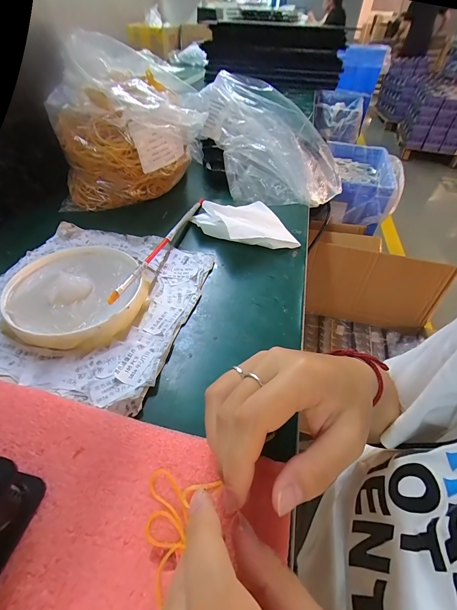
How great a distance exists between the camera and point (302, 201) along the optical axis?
423 millimetres

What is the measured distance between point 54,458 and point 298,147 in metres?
0.43

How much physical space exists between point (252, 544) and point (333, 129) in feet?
8.25

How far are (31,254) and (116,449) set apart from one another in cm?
24.9

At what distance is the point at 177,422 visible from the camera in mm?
208

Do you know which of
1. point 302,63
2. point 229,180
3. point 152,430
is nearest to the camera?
point 152,430

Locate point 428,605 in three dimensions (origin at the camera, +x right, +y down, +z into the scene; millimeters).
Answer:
(134, 201, 194)

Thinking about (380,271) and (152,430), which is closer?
(152,430)

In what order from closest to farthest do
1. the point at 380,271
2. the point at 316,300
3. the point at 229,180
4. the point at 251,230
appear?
the point at 251,230 → the point at 229,180 → the point at 380,271 → the point at 316,300

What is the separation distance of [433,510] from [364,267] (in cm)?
66.4

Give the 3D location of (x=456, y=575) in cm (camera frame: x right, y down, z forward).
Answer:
(14.7, 17.4, 18.7)

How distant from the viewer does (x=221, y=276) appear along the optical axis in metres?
0.32

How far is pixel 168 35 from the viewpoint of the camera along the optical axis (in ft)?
4.46

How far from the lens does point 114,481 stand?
17.0cm

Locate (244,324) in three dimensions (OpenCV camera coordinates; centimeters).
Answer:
(1.5, 1.8, 27.0)

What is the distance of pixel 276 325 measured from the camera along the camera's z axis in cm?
27.2

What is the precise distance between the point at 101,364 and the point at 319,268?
0.71 m

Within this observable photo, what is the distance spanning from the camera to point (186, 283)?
301mm

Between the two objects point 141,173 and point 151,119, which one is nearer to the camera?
point 151,119

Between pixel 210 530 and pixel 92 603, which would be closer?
pixel 210 530

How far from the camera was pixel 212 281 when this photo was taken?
31.1 cm

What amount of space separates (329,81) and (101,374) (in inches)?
50.57

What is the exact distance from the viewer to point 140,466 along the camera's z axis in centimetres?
17.5
